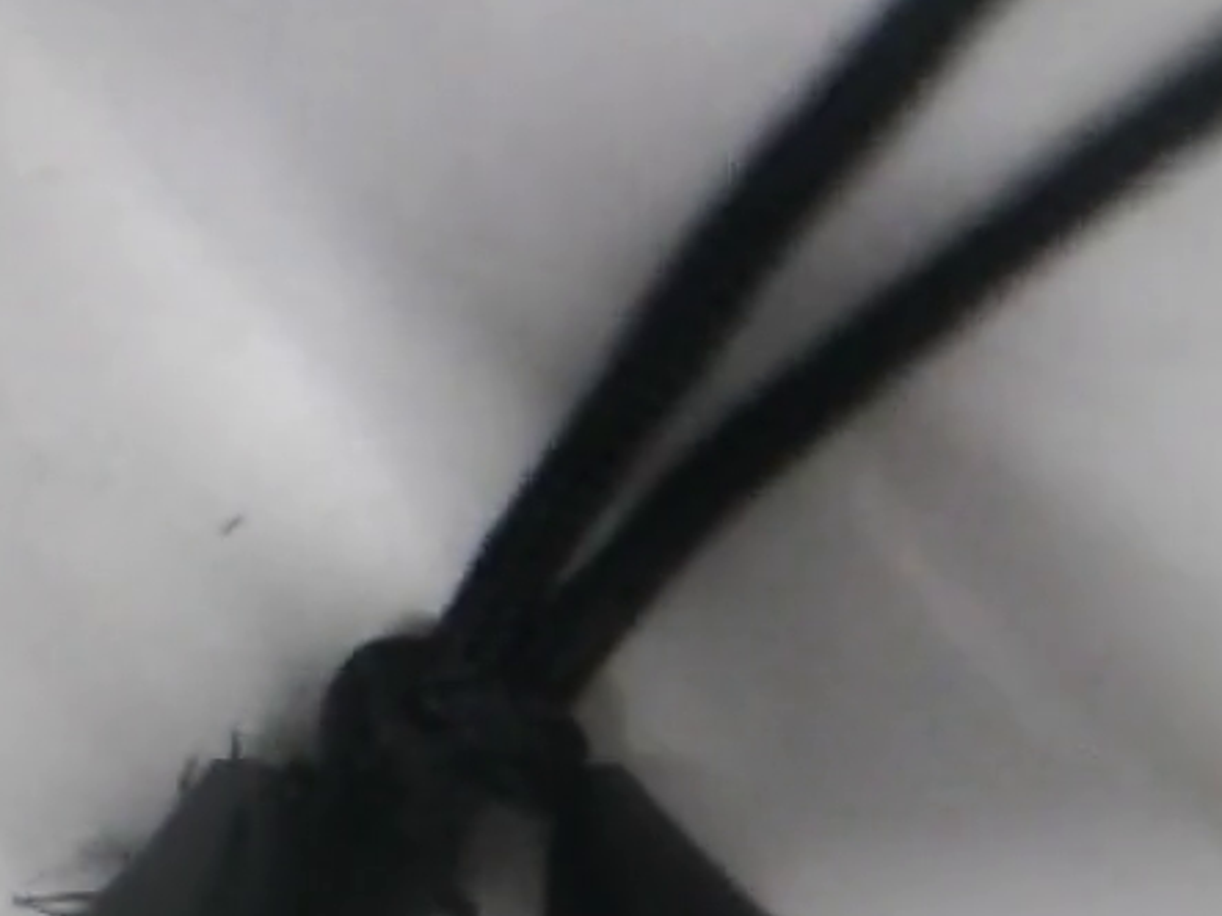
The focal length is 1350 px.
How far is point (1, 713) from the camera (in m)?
0.126
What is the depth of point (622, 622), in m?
0.115
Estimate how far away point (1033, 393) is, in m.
0.106
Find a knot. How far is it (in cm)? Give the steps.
Location: (406, 707)
Edges: (329, 690), (586, 742)
Apparent span = sqrt((586 - 329)^2 + (742 - 690)^2) = 262 px
Actual span: about 2.3 cm
Distance = focal length * actual span / apparent span = 1350 * 2.3 / 262 = 11.9 cm
